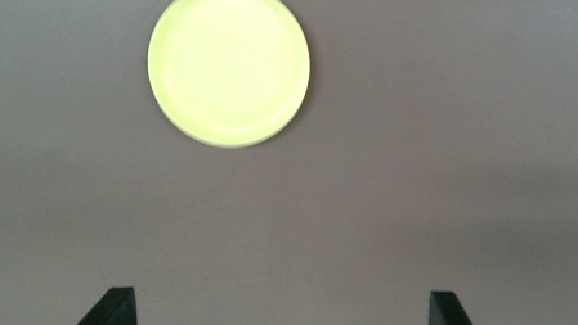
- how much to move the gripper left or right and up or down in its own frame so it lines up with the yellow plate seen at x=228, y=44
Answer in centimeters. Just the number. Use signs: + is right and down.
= (-9.2, -10.2)
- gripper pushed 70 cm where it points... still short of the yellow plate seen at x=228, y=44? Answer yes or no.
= no
